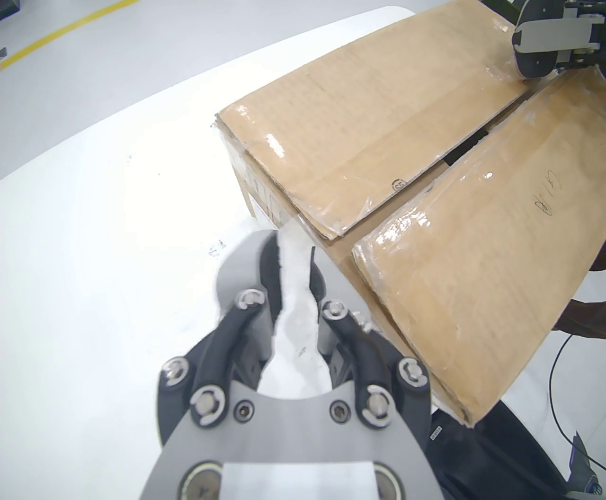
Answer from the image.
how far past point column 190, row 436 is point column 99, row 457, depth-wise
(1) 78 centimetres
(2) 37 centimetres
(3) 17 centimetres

3

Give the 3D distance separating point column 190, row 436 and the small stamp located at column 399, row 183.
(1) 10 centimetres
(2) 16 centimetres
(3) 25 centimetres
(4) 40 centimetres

2

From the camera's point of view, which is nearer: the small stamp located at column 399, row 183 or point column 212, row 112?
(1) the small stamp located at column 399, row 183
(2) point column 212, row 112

1

